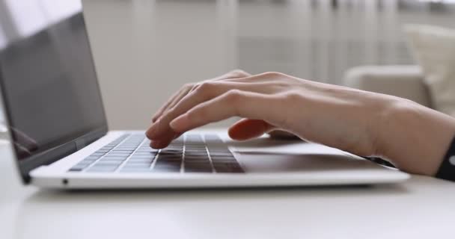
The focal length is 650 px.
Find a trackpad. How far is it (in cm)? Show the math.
Pixel: (293, 157)
Endpoints: (235, 154), (374, 164)
Apparent span = √((374 − 235)² + (164 − 154)²) = 139 px
Physical span ≈ 8.8 cm
Depth = focal length × physical span / apparent span = 650 × 8.8 / 139 = 41.2 cm
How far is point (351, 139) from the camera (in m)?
0.402
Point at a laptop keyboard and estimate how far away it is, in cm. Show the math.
Pixel: (162, 159)
Endpoints: (69, 169), (232, 154)
Apparent span = √((232 − 69)² + (169 − 154)²) = 164 px
Physical span ≈ 10.0 cm
Depth = focal length × physical span / apparent span = 650 × 10.0 / 164 = 39.6 cm
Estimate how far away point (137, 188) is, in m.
0.335
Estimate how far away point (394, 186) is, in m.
0.356
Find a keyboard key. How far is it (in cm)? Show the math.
Pixel: (102, 169)
Endpoints: (87, 170), (116, 168)
Apparent span = √((116 − 87)² + (170 − 168)²) = 29 px
Physical span ≈ 1.6 cm
Depth = focal length × physical span / apparent span = 650 × 1.6 / 29 = 35.9 cm
